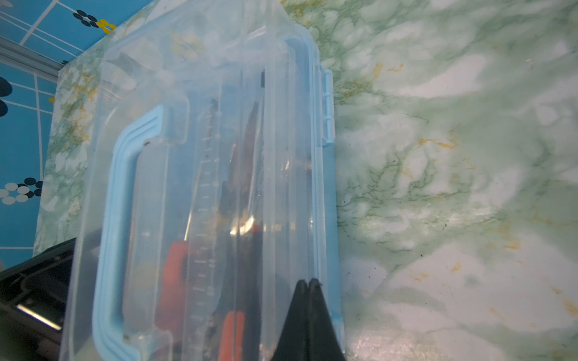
<question>Of the two, pixel column 132, row 212 and pixel column 453, row 256, which is closest to the camera? Answer in JSON.</question>
<answer>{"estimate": "pixel column 132, row 212"}</answer>
<question>Along the optical axis, what's the offset from pixel column 543, row 119 to pixel column 465, row 23, in centimetres? A rough figure will do. Answer in JSON.</question>
<answer>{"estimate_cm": 3}</answer>
<question>Estimate how far from the lens pixel column 364, row 314 is. Report lengths in centimetres. A rough figure will do. Answer in JSON.</question>
<answer>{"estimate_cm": 17}</answer>
<question>Please tell me the depth of pixel column 402, row 112 as seen from the camera. Report lengths in centimetres. A rough figure will do. Answer in JSON.</question>
<answer>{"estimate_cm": 18}</answer>
<question>depth of pixel column 394, row 68
Report lengths in centimetres. A rough figure will do. Answer in JSON.</question>
<answer>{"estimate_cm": 19}</answer>
